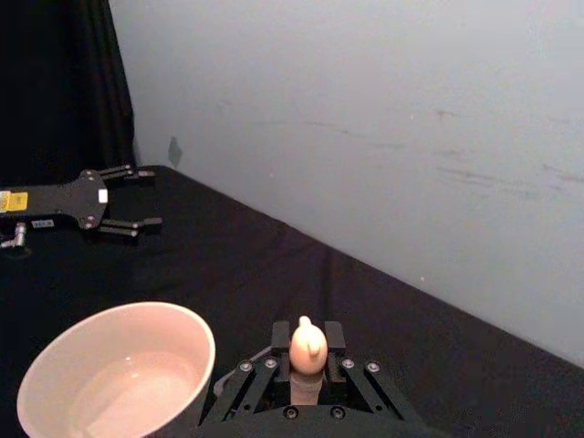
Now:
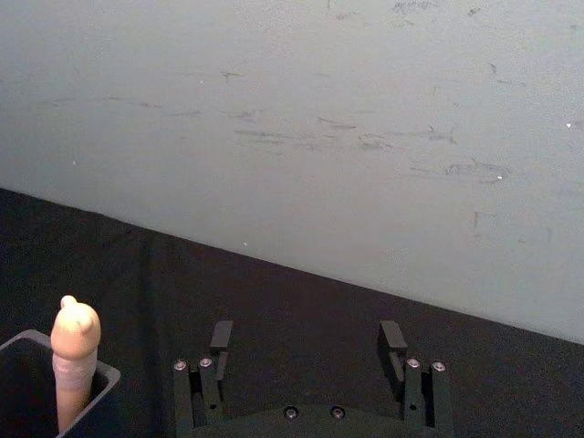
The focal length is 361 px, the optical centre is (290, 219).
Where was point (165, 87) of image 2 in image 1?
[373, 119]
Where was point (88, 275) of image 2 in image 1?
[277, 278]
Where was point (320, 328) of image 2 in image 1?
[508, 392]
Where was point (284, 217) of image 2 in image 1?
[474, 261]
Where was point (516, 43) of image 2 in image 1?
out of view
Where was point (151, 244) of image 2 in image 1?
[329, 260]
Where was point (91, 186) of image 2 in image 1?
[282, 197]
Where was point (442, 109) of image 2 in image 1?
out of view
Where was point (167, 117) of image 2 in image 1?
[368, 146]
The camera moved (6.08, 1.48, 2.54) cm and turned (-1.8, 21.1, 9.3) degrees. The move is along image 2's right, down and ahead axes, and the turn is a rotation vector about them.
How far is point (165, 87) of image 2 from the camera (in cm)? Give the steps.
In image 1: (373, 119)
Lens distortion: small
Corrected for the turn = (373, 119) rotated by (1.8, -21.1, -9.3) degrees = (221, 106)
Parallax in x = 221 - 165 = 56 px
Pixels from centre = 221 - 290 = -69 px
Depth = (focal length * move right - pixels from centre * move ahead) / parallax = (361 * 6.08 - (-69) * 2.54) / 56 = (2194.88 - (-175.26)) / 56 = 2370.14 / 56 = 42.3 cm
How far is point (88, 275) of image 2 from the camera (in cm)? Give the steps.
In image 1: (277, 278)
Lens distortion: small
Corrected for the turn = (277, 278) rotated by (1.8, -21.1, -9.3) degrees = (147, 283)
Parallax in x = 147 - 88 = 59 px
Pixels from centre = 147 - 290 = -143 px
Depth = (focal length * move right - pixels from centre * move ahead) / parallax = (361 * 6.08 - (-143) * 2.54) / 59 = (2194.88 - (-363.22)) / 59 = 2558.1 / 59 = 43.4 cm
